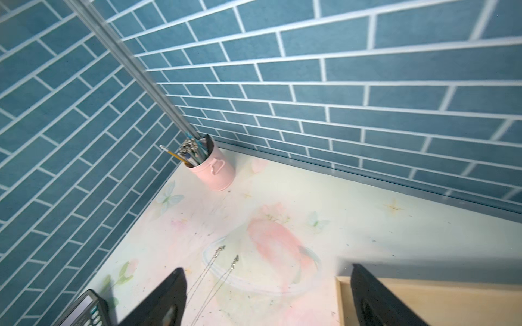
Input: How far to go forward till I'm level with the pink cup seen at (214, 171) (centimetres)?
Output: 36.0 centimetres
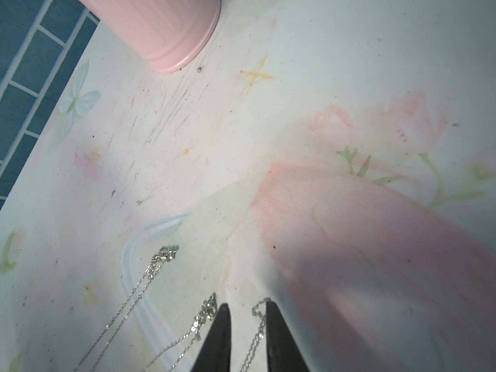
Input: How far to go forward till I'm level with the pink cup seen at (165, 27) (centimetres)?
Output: 13.8 centimetres
